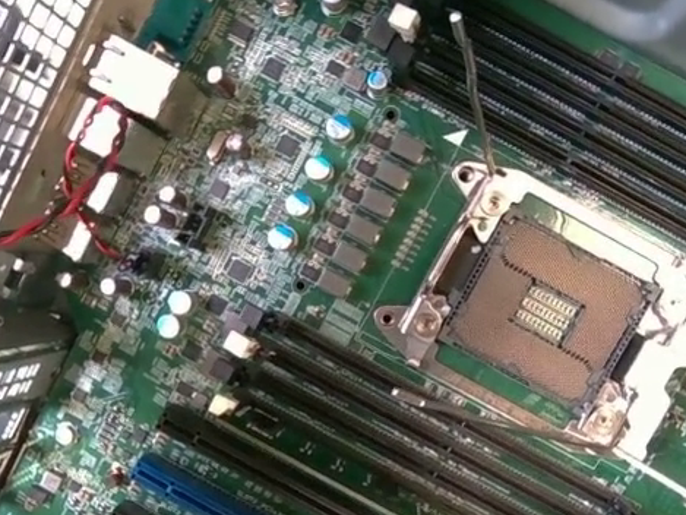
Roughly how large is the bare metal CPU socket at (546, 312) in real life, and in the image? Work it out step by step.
Physical size ≈ 5.9 cm
Endpoints: (472, 273), (622, 352)
Size in pixels = √((622 − 472)² + (352 − 273)²) = 170 px
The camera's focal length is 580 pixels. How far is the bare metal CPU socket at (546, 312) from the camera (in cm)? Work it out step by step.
Depth = focal length × physical size ÷ size in pixels = 580 × 5.9 ÷ 170 = 20.1 cm
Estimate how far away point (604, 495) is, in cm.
19.8
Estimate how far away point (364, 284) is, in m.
0.202
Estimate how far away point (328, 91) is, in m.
0.198
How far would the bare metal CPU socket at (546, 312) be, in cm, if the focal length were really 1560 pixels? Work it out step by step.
Depth = focal length × physical size ÷ size in pixels = 1560 × 5.9 ÷ 170 = 54.1 cm
